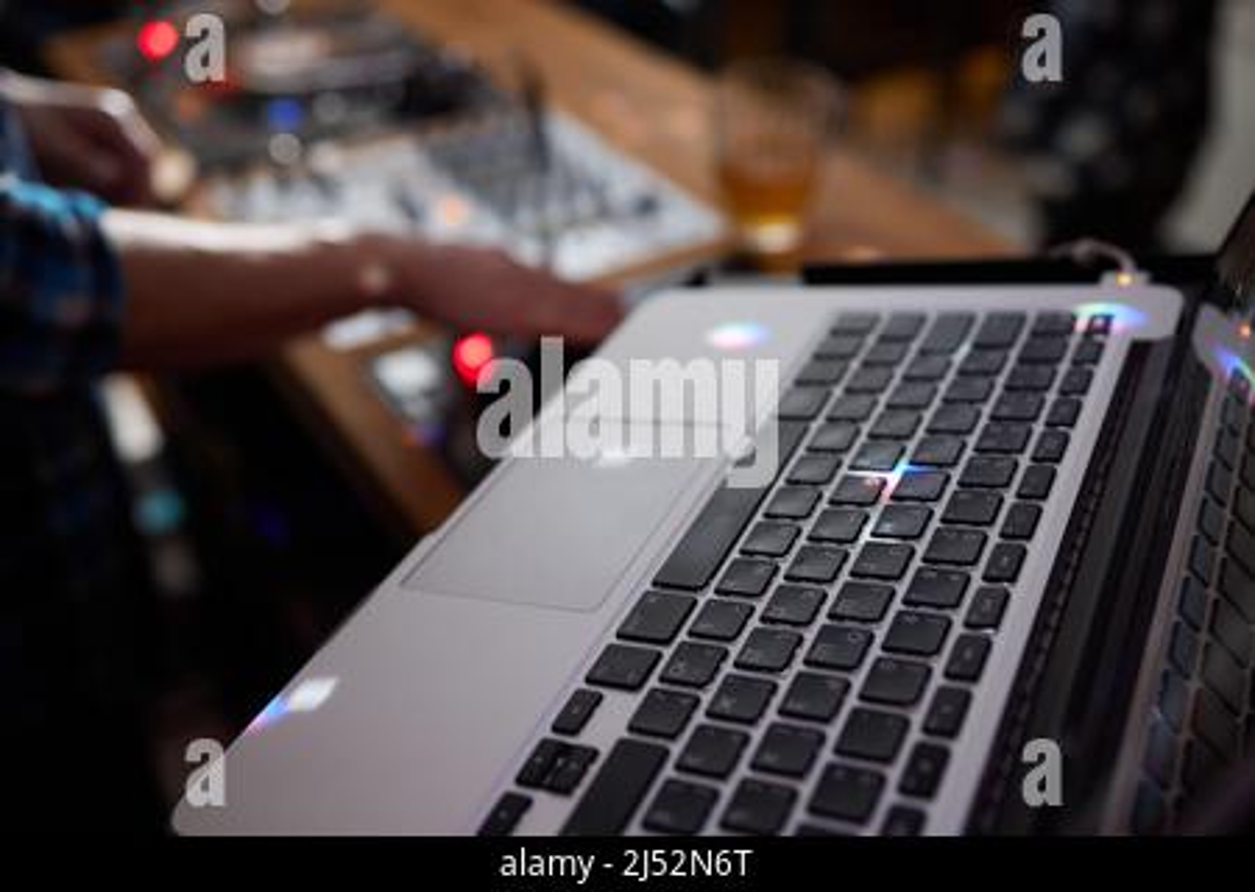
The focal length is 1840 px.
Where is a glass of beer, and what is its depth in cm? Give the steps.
Pixel: (771, 151)
Edge pixels: (765, 268), (776, 59)
Size in pixels = √((776 - 765)² + (268 - 59)²) = 209 px
True size ≈ 12.3 cm
Depth = focal length × true size / size in pixels = 1840 × 12.3 / 209 = 108.3 cm
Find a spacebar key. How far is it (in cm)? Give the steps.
Pixel: (720, 525)
Edge pixels: (673, 586), (801, 425)
Size in pixels = √((801 - 673)² + (586 - 425)²) = 206 px
True size ≈ 7.9 cm
Depth = focal length × true size / size in pixels = 1840 × 7.9 / 206 = 70.6 cm
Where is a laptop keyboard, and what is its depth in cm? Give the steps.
Pixel: (835, 592)
Edge pixels: (617, 832), (1058, 313)
Size in pixels = √((1058 - 617)² + (832 - 313)²) = 681 px
True size ≈ 24.7 cm
Depth = focal length × true size / size in pixels = 1840 × 24.7 / 681 = 66.7 cm
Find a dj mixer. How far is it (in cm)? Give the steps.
Pixel: (489, 196)
Edge pixels: (221, 185), (718, 218)
Size in pixels = √((718 - 221)² + (218 - 185)²) = 498 px
True size ≈ 31.6 cm
Depth = focal length × true size / size in pixels = 1840 × 31.6 / 498 = 116.8 cm
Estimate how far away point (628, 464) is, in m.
0.755
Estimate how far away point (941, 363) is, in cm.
77.6
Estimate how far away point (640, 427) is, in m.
0.776
